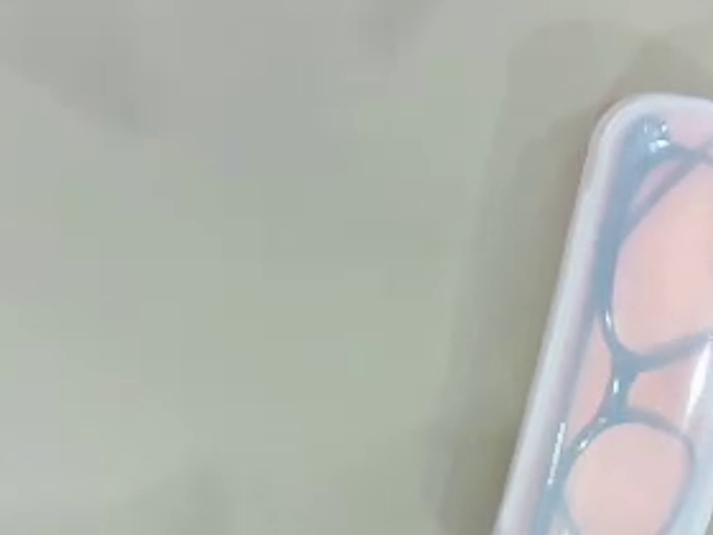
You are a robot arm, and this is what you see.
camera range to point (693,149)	25 centimeters
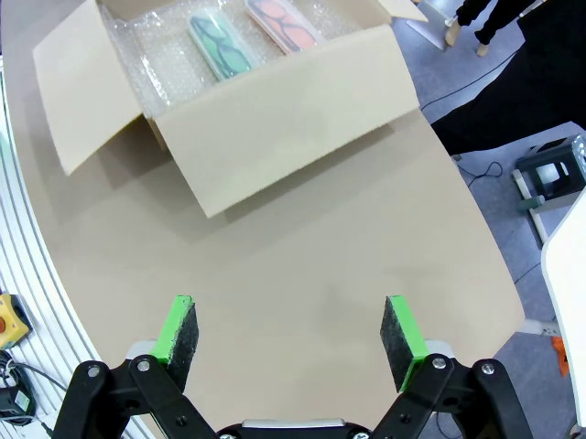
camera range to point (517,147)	159 centimeters
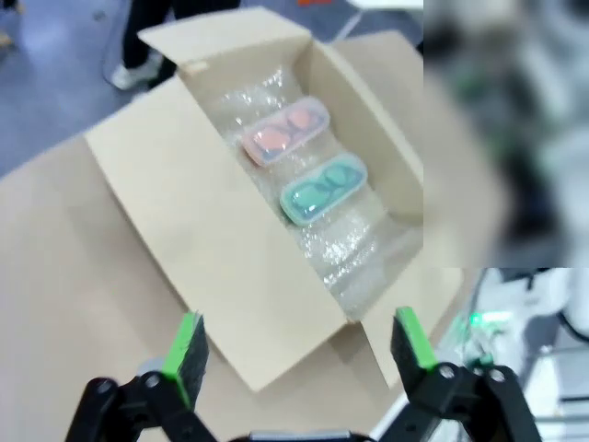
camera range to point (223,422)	36 centimeters
